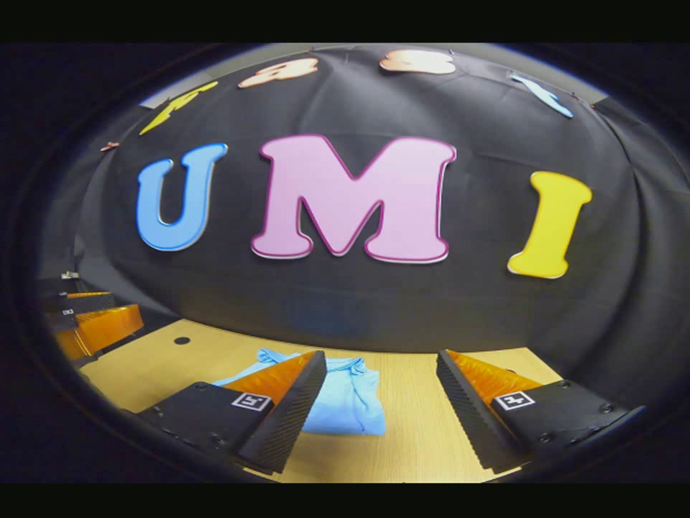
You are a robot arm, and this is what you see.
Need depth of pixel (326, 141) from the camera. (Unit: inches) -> Close to 12.5in.
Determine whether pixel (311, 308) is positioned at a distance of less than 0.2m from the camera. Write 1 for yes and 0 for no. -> 0
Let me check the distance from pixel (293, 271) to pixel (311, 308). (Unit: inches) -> 4.0in
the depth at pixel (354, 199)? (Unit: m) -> Its depth is about 0.353m.
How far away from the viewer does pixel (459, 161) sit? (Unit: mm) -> Roughly 296mm.
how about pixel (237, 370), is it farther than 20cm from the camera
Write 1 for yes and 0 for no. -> 1
